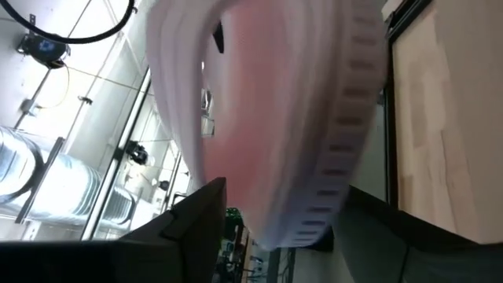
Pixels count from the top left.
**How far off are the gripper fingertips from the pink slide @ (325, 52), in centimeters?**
6.2cm

